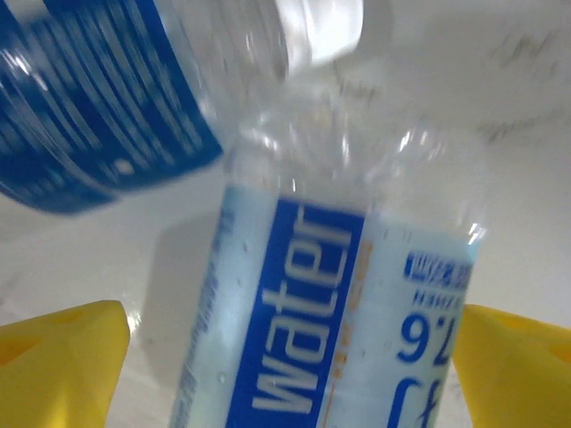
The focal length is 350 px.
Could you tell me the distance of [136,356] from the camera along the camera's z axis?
118 mm

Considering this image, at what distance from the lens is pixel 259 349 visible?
0.202ft

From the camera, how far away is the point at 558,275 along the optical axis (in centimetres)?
11.9

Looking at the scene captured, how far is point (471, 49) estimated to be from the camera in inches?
4.70

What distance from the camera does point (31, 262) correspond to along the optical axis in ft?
0.387

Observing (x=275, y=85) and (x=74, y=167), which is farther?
(x=275, y=85)

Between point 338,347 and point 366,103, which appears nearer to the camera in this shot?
point 338,347

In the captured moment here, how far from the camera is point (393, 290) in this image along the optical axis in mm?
63

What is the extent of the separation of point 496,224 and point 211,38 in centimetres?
11.6

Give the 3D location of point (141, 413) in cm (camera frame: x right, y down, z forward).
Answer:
(-4.9, 6.8, 11.8)

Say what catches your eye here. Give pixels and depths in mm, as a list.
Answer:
- dark-blue label (98, 116): 64 mm

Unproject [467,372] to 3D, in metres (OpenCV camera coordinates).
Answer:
(0.046, 0.040, 0.086)

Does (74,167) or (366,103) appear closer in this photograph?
(74,167)

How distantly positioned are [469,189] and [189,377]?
0.346 ft

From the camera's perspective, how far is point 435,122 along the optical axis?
0.391 ft

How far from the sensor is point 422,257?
6.3 cm

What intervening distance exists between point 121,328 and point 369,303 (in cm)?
6.9

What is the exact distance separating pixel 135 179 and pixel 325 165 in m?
0.063
